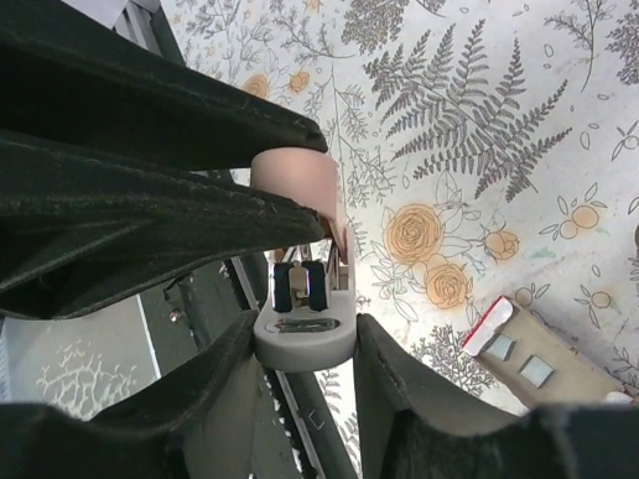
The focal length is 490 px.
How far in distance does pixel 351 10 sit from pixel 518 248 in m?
0.230

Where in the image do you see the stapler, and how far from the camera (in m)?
(302, 342), 0.114 m

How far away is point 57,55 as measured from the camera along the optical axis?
0.091 m

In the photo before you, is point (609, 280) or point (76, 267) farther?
point (609, 280)

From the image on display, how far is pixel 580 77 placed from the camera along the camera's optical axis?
0.871 feet

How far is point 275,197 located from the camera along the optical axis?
0.105 meters

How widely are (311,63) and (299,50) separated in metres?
0.022

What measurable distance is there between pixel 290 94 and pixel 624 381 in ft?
1.017

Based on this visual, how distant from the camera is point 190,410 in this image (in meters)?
0.072

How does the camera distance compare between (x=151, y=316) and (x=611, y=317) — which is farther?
(x=151, y=316)

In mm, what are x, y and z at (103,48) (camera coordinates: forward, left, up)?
(95, 42, 37)

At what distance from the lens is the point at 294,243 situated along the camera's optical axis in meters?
0.116

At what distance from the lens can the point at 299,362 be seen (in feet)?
0.372

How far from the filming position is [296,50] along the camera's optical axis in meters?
0.413

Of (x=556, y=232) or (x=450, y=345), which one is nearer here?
(x=556, y=232)

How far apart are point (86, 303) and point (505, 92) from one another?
25.9cm

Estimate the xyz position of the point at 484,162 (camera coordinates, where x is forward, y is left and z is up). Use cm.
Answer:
(29.0, -9.8, 4.5)

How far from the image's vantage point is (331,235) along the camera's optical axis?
127 millimetres
